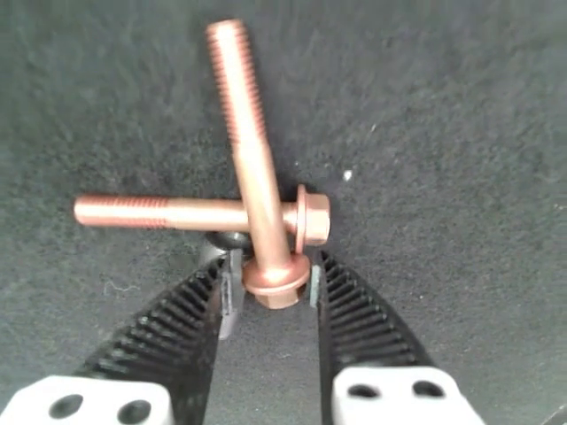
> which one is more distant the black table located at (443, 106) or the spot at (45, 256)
The spot at (45, 256)
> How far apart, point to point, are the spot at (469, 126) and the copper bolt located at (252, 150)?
6.4 cm
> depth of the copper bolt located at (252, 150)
11.4 cm
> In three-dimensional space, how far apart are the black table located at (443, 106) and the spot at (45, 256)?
14.2 cm
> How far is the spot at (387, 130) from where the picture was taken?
12.0 cm
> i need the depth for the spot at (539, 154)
12.2 cm
